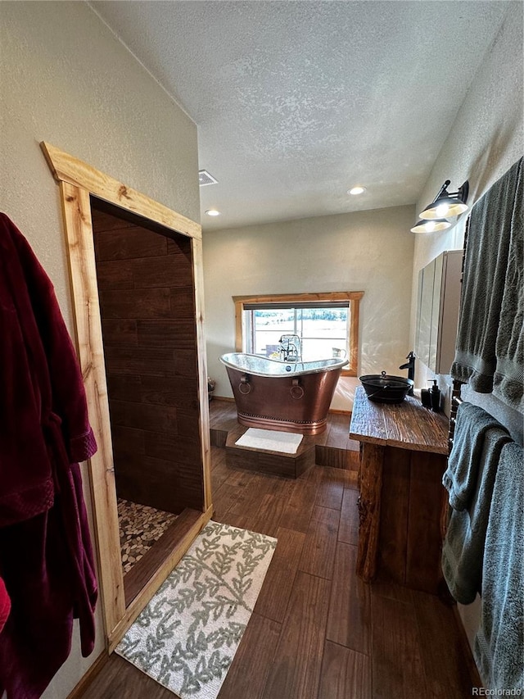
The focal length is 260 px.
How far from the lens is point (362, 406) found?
1.87m

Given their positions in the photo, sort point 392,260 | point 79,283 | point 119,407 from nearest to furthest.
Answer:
point 79,283 → point 119,407 → point 392,260

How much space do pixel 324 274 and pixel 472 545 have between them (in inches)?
124

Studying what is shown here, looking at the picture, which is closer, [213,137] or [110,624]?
[110,624]

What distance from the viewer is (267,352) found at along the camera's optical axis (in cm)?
403

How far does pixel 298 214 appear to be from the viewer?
11.0ft

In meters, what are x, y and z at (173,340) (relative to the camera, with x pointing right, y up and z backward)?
(-0.62, 0.06, -1.80)

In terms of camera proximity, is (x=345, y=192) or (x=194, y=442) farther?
(x=345, y=192)

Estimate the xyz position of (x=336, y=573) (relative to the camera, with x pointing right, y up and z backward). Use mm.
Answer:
(446, -1347, -1566)

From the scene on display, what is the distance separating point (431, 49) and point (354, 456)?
112 inches

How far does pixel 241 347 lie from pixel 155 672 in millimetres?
3208

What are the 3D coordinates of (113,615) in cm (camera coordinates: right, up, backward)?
(-68, -122, -119)

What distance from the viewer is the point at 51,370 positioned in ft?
2.56

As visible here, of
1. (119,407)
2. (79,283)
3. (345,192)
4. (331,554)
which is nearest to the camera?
(79,283)

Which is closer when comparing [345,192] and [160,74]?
[160,74]

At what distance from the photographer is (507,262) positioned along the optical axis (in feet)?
2.51

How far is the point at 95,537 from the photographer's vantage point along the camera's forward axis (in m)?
1.10

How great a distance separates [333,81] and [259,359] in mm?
2947

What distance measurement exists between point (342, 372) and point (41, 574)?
10.9 feet

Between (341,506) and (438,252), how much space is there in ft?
7.13

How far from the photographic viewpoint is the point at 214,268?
3994mm

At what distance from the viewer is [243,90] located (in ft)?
4.68

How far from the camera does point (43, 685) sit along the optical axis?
2.64 feet
